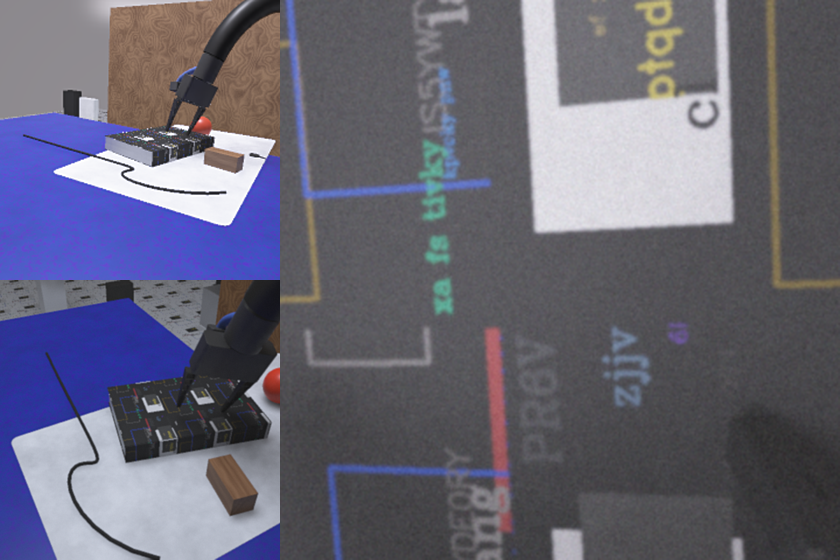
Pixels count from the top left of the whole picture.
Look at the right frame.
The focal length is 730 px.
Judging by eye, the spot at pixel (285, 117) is 4.5 in from the camera.
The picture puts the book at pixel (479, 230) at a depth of 4.4 in.
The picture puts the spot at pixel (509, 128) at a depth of 4.3 in.
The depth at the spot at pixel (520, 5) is 4.2 in.
